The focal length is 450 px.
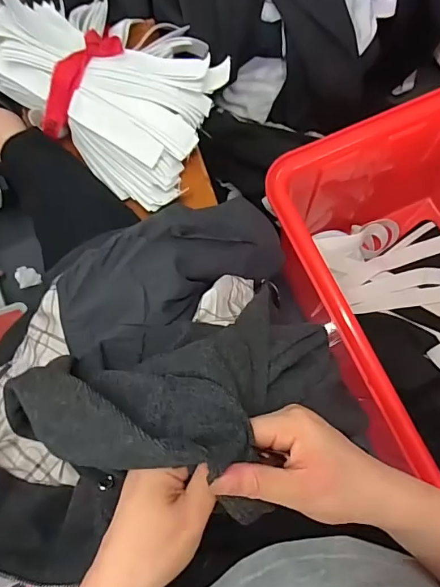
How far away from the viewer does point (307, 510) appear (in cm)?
28.3

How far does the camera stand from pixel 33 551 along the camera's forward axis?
37.8 centimetres

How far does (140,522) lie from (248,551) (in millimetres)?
131

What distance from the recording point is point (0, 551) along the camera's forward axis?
369 millimetres

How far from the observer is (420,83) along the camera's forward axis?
110.3 centimetres

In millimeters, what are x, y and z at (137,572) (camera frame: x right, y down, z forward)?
(-48, 162, 259)

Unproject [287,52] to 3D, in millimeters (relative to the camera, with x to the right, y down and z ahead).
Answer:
(119, -424, 794)

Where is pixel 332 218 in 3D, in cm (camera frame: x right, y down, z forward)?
(25.0, -16.6, 100.2)

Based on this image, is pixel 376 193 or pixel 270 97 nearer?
pixel 270 97

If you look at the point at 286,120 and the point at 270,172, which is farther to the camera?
the point at 286,120

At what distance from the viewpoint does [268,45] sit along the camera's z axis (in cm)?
78.4

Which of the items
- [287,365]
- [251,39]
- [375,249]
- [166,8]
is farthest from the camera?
[375,249]

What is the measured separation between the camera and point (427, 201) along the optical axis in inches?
42.88

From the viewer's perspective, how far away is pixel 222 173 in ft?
3.11

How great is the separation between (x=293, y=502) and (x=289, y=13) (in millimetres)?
770

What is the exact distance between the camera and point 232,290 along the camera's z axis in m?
0.47

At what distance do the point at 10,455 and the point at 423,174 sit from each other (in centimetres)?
102.2

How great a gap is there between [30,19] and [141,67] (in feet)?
0.52

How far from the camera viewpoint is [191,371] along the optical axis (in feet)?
1.05

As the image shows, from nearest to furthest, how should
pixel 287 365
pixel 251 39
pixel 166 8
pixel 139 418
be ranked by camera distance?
pixel 139 418
pixel 287 365
pixel 166 8
pixel 251 39

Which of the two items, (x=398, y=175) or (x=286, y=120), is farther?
(x=398, y=175)

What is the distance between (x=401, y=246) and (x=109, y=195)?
66.6cm

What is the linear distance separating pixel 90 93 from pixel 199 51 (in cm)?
19.0
